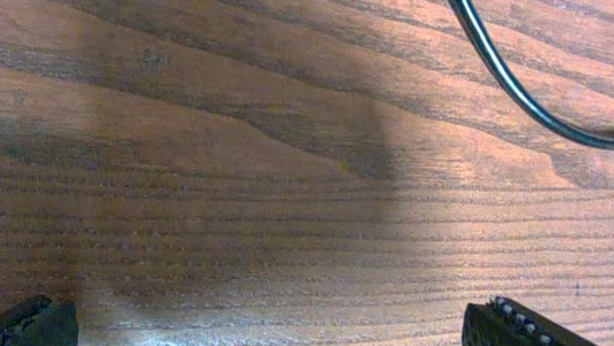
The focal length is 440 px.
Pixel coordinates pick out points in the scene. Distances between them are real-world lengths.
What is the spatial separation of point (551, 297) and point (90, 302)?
0.148 m

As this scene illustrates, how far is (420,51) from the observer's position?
134 mm

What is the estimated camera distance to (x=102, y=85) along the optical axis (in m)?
0.099

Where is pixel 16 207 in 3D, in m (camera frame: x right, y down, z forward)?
(-0.065, 0.008, 0.092)

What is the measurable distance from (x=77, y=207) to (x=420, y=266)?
3.84 inches

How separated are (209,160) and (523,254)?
110 millimetres

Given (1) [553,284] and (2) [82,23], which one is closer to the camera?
(2) [82,23]

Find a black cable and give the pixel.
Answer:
(511, 75)

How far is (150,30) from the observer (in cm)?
10.3

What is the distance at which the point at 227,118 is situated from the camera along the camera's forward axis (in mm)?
111

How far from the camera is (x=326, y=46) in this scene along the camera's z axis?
0.400 ft

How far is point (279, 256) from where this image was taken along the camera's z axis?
117 mm

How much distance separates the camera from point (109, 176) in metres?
0.100

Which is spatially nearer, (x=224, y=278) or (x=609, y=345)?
(x=224, y=278)

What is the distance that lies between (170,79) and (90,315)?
5.9 centimetres

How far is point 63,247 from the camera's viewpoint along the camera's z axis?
3.76 inches

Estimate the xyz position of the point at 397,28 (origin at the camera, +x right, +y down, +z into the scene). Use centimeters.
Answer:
(2.7, -4.3, 13.1)

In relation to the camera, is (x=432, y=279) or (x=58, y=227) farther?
(x=432, y=279)
